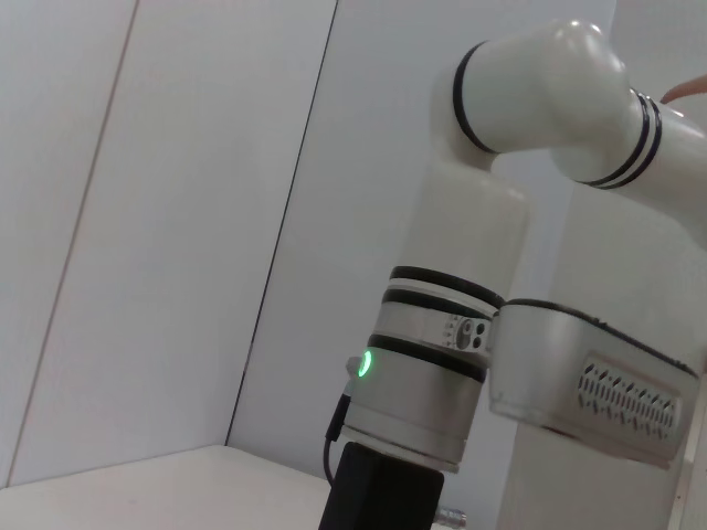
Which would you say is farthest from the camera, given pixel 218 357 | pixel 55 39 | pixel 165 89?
pixel 218 357

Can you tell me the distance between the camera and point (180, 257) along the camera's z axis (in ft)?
2.589

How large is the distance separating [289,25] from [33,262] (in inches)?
19.60

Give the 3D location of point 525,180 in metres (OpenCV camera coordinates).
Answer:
(0.252, -0.124, 0.951)

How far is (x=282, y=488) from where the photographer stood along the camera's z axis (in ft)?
2.746

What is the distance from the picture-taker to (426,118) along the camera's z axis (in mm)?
986

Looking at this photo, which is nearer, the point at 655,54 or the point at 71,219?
the point at 71,219

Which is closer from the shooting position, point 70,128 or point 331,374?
point 70,128

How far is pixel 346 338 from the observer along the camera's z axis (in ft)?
3.200

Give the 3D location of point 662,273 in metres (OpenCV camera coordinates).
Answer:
(0.760, 0.012, 1.634)

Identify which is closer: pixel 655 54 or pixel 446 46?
pixel 446 46

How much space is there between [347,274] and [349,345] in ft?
0.339

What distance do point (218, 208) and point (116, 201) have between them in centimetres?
18.8

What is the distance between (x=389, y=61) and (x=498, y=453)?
1.923 feet

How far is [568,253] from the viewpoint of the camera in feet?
5.506

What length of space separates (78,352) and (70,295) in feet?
0.207

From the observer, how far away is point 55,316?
62.0cm

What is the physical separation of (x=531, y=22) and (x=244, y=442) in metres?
0.732

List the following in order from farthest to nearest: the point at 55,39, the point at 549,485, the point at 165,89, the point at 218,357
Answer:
the point at 549,485, the point at 218,357, the point at 165,89, the point at 55,39

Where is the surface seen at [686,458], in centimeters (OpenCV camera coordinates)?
(85.4, 48.0, 170.5)

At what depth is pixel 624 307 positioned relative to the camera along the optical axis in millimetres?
1637

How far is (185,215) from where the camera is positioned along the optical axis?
78.0 cm

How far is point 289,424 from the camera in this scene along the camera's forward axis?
97.5cm
